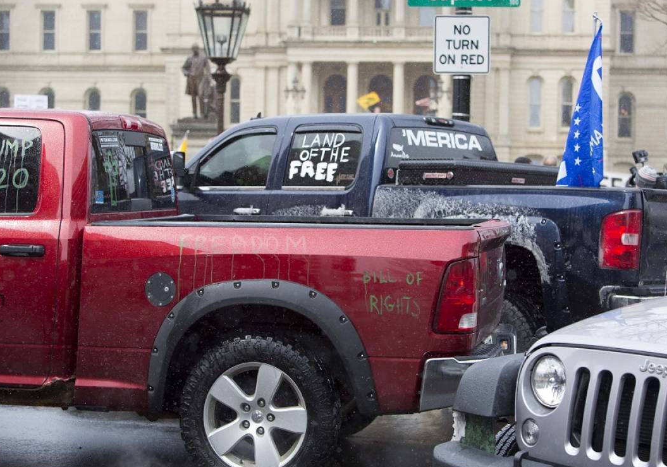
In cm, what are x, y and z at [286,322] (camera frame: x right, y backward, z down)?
(-23, -526, 44)

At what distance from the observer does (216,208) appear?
9076mm

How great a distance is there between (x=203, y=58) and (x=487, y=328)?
2719cm

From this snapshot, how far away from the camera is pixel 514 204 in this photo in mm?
7441

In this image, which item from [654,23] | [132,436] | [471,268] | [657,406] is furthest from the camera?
[654,23]

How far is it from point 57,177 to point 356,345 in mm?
1829

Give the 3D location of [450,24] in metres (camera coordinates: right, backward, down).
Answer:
(1.23, -11.23, -2.20)

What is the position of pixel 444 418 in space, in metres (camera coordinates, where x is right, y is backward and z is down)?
(0.78, -7.50, 1.30)

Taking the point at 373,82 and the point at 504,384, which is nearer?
the point at 504,384

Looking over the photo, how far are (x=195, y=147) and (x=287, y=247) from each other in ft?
61.2

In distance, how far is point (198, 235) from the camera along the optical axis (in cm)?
526

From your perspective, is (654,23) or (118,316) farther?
(654,23)

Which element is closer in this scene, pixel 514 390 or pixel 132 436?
pixel 514 390

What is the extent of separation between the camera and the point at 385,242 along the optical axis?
5018 millimetres

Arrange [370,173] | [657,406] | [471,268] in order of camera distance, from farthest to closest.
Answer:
[370,173]
[471,268]
[657,406]

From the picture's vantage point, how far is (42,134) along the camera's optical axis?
565cm

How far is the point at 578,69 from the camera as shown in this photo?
6819 cm

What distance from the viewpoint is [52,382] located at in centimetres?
543

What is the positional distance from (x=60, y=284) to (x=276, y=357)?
3.92ft

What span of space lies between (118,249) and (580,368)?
2.57 metres

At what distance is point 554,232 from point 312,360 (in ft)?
9.02

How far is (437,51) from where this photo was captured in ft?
36.6

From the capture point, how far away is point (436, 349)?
4963mm
